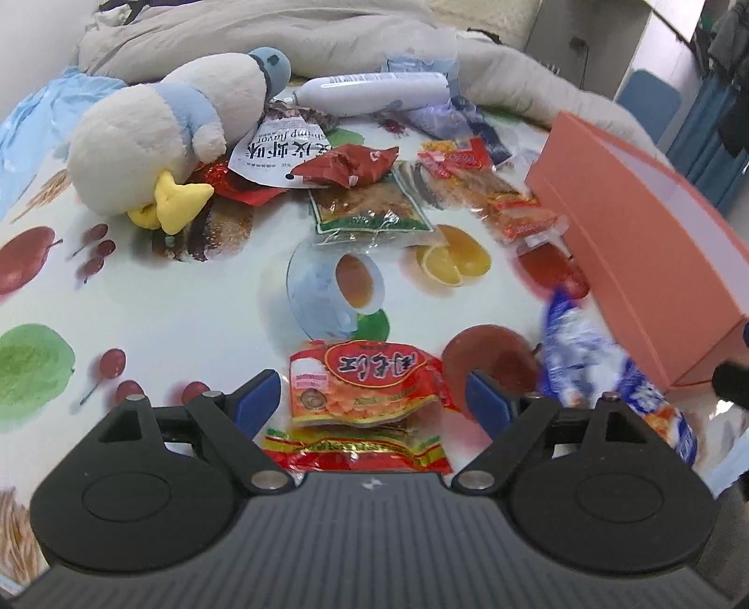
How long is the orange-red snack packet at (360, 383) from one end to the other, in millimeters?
78mm, roughly.
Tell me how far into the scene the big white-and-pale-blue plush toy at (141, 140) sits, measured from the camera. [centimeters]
Looks like 18cm.
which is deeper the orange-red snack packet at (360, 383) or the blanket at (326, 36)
Farther: the blanket
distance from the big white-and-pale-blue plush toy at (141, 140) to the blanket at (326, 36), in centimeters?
Close to 46cm.
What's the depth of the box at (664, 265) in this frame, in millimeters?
Close to 210mm.
